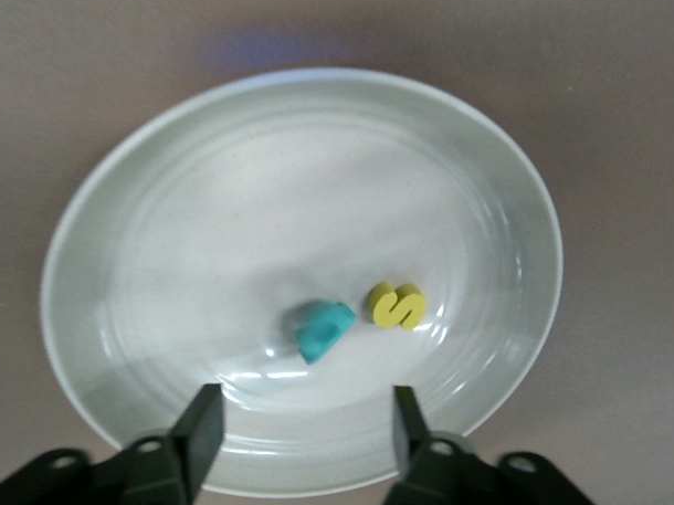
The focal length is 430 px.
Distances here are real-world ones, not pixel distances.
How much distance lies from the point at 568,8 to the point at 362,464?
220 mm

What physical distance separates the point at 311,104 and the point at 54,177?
0.302 ft

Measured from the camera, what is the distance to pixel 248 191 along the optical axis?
15.5cm

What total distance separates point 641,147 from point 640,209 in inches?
1.19

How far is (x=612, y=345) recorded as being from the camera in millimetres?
231

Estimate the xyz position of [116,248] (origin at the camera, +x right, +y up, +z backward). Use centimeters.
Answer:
(-7.8, 0.2, -15.1)

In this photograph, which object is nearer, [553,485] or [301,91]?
[553,485]

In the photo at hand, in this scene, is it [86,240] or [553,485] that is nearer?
[553,485]

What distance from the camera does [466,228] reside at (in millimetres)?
175

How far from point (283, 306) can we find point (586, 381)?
0.184 metres

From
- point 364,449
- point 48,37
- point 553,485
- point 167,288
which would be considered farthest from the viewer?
point 364,449

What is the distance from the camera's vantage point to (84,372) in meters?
0.163

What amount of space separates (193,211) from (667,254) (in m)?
0.221

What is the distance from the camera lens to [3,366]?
0.585ft

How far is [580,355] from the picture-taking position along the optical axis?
23.1cm

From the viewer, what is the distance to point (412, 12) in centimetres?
14.0

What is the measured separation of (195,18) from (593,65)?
5.61 inches

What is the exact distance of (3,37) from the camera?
12.6cm

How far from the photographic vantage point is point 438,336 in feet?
0.668

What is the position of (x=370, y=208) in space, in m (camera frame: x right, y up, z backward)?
(0.013, 0.017, -0.166)

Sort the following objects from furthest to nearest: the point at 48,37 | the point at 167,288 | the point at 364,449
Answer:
the point at 364,449 → the point at 167,288 → the point at 48,37

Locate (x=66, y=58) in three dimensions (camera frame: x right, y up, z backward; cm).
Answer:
(-8.3, 6.0, -13.1)

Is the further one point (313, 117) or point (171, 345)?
point (171, 345)
